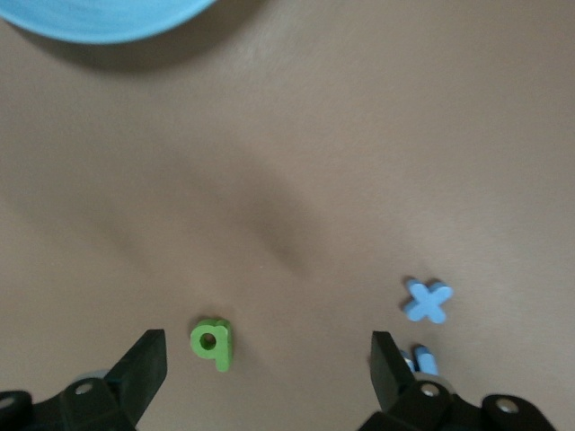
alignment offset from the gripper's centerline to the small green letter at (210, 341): Left by 4.1 cm / down by 2.2 cm.
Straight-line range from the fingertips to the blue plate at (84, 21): 18.8 cm.
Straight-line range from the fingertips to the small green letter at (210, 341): 7.5 cm.
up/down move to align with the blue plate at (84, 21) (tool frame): Up by 16.1 cm.
